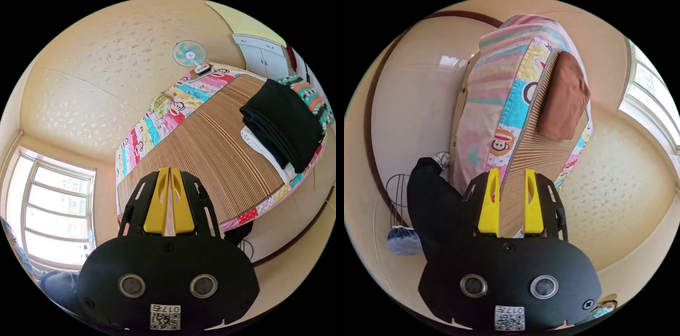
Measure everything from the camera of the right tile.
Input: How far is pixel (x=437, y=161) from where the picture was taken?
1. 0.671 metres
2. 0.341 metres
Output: 1.
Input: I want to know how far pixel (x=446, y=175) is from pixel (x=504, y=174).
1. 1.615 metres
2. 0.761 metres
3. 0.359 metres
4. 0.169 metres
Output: 2.
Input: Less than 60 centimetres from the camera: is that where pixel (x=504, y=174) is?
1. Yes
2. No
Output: 1.
